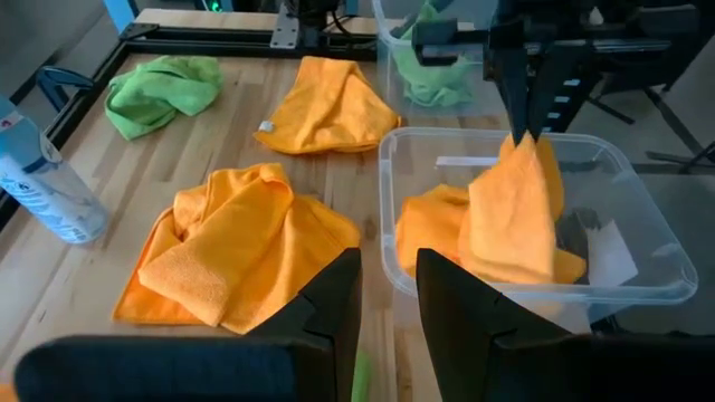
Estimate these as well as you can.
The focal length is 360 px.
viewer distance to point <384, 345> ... 0.393 metres
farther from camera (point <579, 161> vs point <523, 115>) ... point <579, 161>
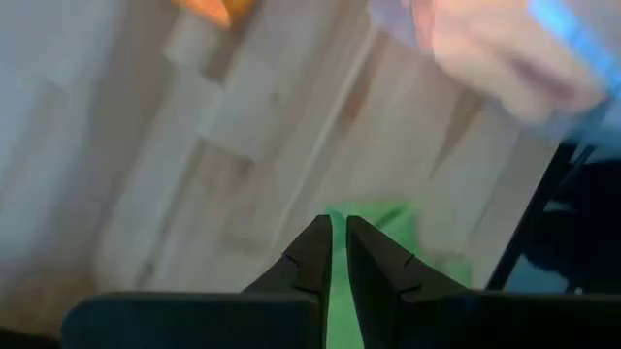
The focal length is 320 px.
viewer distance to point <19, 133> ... 0.205 metres
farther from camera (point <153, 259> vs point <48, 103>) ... point <153, 259>
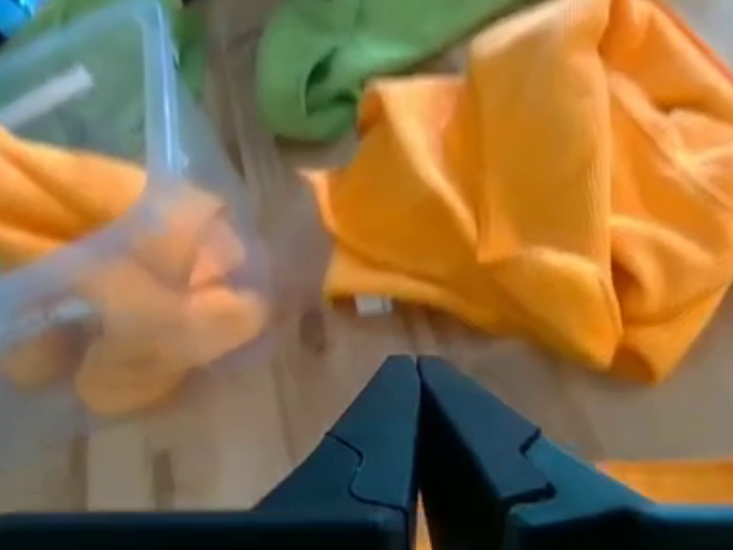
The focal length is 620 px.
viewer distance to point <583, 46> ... 0.329 metres
